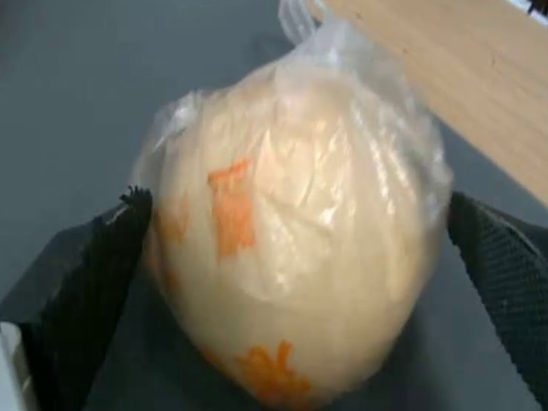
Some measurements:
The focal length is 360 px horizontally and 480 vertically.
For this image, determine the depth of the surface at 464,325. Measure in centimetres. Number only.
14.8
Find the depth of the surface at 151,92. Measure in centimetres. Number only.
16.6
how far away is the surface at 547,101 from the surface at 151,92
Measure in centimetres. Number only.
28.0
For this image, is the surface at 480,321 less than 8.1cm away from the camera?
Nope.
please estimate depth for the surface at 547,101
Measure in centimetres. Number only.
26.9
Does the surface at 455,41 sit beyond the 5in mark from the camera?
Yep.
